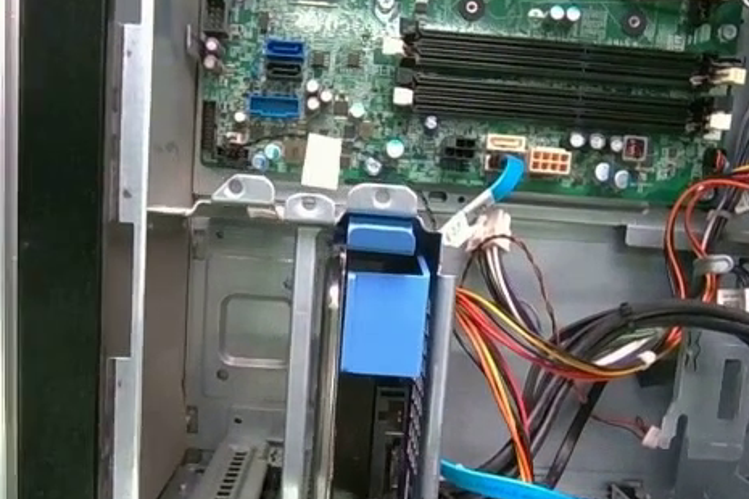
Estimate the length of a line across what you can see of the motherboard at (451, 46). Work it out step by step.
Real size ≈ 24.1 cm
Edges: (201, 33), (737, 61)
Apparent size = √((737 - 201)² + (61 - 33)²) = 537 px
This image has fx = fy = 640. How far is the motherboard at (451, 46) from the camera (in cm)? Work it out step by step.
Distance = focal length × real size / apparent size = 640 × 24.1 / 537 = 28.7 cm
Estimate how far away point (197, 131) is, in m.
0.300
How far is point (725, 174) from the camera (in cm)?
27.5
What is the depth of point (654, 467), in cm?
33.5
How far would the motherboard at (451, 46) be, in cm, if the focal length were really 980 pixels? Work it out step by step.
Distance = focal length × real size / apparent size = 980 × 24.1 / 537 = 44.0 cm
